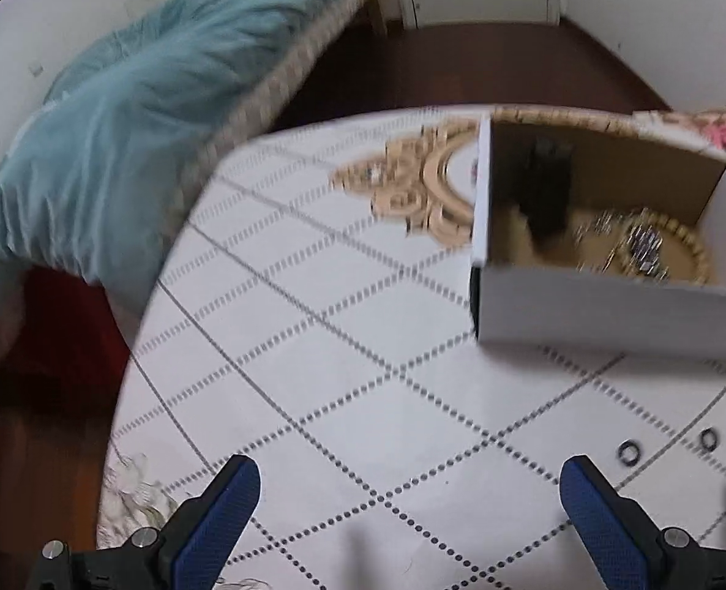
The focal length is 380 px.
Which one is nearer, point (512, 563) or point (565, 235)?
point (512, 563)

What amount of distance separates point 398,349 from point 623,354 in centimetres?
12.8

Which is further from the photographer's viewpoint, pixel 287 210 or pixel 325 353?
pixel 287 210

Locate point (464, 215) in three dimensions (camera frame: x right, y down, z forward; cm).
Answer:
(6.9, -5.6, 25.1)

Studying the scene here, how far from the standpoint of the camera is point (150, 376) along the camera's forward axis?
9.66 inches

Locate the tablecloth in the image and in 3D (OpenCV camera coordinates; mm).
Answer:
[381,399], at (9, 55, 192)

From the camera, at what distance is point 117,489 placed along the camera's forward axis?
200 millimetres

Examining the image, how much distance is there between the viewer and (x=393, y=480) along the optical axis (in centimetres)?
16.7

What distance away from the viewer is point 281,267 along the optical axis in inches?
10.44

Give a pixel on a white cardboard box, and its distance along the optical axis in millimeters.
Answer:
[619, 317], 143 millimeters

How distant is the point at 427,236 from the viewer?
9.75 inches

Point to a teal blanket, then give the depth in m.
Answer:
[117, 136], 0.276 m

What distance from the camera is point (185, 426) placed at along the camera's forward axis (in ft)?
0.702

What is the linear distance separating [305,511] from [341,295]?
13.0cm

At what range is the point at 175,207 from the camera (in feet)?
1.201

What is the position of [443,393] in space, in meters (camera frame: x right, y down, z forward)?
(0.041, 0.051, 0.185)

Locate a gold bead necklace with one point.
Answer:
[693,246]

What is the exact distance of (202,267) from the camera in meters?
0.292

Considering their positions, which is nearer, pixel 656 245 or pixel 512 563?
pixel 512 563

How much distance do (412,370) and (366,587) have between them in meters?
0.117

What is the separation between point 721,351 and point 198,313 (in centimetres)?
34.8
